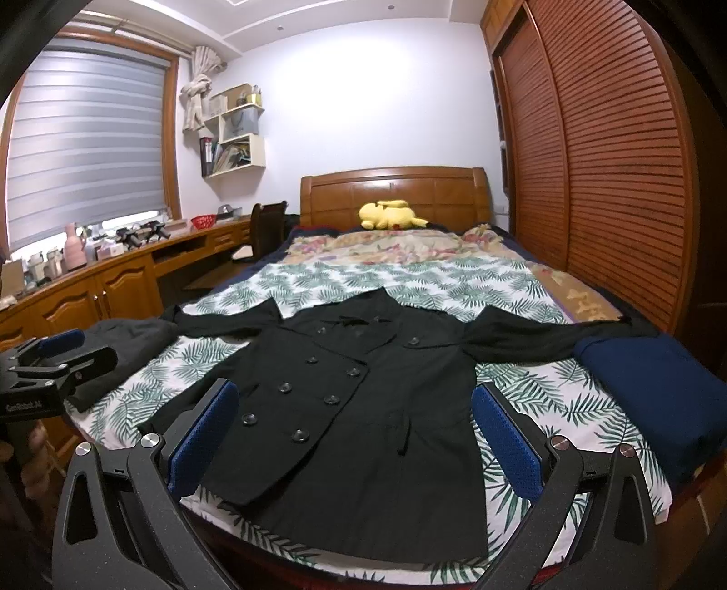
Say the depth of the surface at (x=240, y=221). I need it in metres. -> 2.080 m.
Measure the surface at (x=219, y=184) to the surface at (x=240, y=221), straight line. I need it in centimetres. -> 58.3 cm.
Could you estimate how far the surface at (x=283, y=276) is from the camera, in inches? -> 46.2 in.
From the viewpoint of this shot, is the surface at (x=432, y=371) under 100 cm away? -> Yes.
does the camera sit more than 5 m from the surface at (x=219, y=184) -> No.
